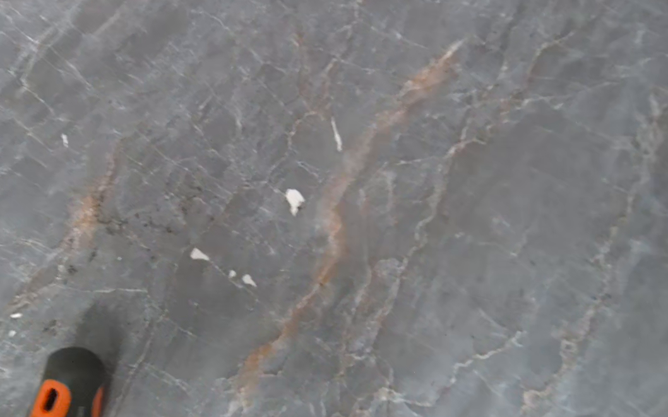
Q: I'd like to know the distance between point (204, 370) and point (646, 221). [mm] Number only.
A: 188
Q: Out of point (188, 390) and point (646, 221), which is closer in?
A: point (188, 390)
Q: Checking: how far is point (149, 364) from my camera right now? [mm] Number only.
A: 163
